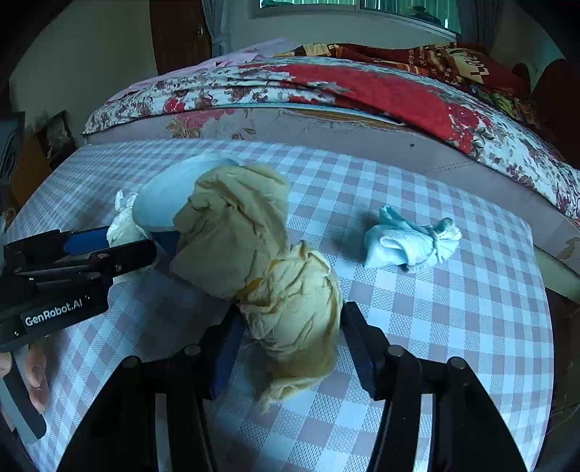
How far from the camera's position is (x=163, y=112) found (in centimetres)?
32.9

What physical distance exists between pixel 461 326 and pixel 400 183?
0.150 m

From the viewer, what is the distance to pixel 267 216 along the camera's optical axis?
8.3cm

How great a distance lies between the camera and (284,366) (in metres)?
0.089

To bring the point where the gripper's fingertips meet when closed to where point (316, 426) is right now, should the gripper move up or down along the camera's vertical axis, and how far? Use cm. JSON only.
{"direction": "down", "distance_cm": 5.2}

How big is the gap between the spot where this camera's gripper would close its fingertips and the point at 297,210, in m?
0.086

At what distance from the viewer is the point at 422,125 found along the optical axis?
0.218 metres

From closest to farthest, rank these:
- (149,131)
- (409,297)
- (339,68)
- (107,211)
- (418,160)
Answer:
1. (409,297)
2. (107,211)
3. (418,160)
4. (339,68)
5. (149,131)

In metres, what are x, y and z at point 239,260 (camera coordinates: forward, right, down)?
(0.084, -0.020, 0.004)

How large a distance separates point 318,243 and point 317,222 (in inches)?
0.81

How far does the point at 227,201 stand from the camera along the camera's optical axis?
0.279 feet

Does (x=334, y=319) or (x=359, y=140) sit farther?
(x=359, y=140)

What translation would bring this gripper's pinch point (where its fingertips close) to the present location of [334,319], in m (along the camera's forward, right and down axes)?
(-0.035, 0.018, -0.006)

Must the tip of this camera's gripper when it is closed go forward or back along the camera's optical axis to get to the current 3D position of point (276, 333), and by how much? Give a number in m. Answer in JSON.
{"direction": "back", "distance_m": 0.043}

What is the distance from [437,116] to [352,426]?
33.9 centimetres

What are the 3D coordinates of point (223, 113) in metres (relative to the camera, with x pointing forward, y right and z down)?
(0.309, -0.117, -0.230)

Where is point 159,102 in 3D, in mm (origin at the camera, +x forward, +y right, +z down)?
(324, -276, -305)

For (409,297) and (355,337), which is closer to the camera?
(355,337)

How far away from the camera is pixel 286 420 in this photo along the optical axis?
0.289ft

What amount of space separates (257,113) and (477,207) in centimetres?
32.6

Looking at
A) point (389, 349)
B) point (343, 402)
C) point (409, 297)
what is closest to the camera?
point (389, 349)

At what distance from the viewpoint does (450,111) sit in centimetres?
21.0

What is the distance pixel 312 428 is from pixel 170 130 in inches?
20.37

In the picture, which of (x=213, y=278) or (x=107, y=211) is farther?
(x=107, y=211)

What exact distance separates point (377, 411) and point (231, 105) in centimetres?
41.0

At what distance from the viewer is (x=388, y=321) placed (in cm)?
11.9

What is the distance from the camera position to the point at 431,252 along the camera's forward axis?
4.75 inches
